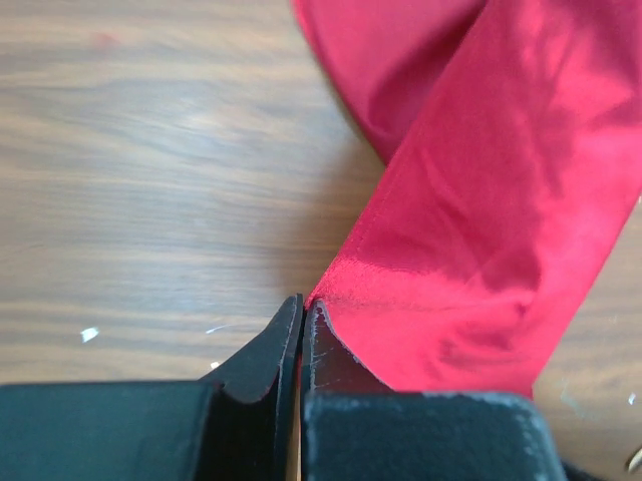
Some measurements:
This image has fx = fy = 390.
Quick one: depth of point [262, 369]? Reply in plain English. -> Point [262, 369] sits 0.083 metres from the camera.
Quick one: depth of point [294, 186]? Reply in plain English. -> Point [294, 186] sits 0.271 metres from the camera.
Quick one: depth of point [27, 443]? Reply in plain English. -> Point [27, 443] sits 0.030 metres from the camera.
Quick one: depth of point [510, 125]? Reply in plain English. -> Point [510, 125] sits 0.281 metres from the camera.
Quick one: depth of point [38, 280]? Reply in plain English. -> Point [38, 280] sits 0.258 metres from the camera.
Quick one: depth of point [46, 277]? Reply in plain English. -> Point [46, 277] sits 0.258 metres from the camera.
